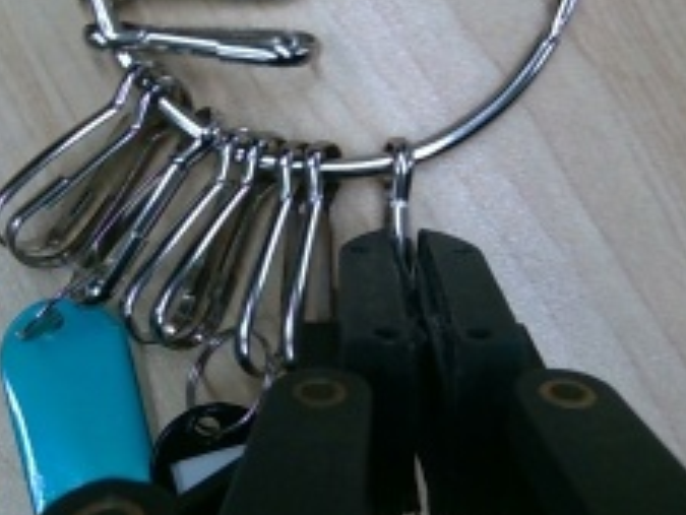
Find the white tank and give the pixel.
not in frame
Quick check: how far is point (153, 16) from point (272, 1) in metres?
about 0.021 metres
